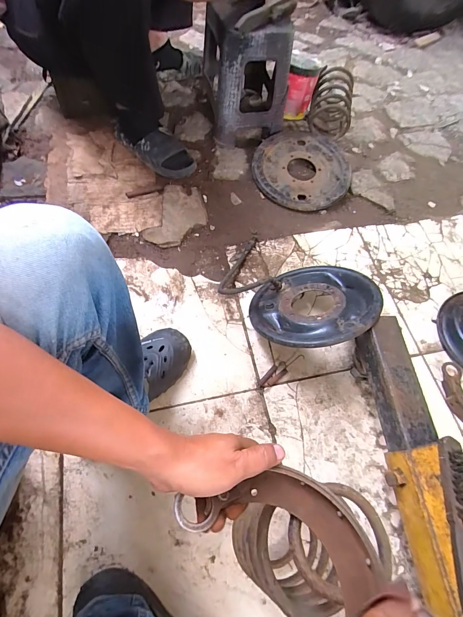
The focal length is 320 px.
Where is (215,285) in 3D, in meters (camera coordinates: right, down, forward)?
(-0.040, -0.058, 0.800)

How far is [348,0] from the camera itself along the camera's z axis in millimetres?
1439

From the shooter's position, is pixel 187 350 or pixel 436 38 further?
pixel 436 38

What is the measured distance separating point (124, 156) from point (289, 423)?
2.825ft

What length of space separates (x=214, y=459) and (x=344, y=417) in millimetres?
470

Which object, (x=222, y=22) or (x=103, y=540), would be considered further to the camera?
(x=222, y=22)

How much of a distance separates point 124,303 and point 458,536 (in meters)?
0.545

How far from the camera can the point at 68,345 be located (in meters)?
0.299

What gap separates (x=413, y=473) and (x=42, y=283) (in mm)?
553

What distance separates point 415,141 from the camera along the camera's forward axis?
43.21 inches

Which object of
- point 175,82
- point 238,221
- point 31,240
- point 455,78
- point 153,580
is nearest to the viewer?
point 31,240

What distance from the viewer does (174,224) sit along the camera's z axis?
85.5 centimetres

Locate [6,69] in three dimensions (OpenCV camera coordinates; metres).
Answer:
(-0.759, -0.810, 1.069)

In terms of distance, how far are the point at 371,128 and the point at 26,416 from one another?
131.3 cm

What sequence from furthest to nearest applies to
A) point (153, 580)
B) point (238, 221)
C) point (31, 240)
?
point (238, 221) → point (153, 580) → point (31, 240)

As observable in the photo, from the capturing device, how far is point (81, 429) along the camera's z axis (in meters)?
0.250

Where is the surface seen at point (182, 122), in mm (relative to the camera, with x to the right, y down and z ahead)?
(-162, -613, 1039)

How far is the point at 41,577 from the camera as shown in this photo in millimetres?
513

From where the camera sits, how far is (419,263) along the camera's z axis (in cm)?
87.0

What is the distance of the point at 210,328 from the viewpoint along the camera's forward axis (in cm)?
74.5

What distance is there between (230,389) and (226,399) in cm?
2.3

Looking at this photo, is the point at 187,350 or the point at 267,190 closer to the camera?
the point at 187,350

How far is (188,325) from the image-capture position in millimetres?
736
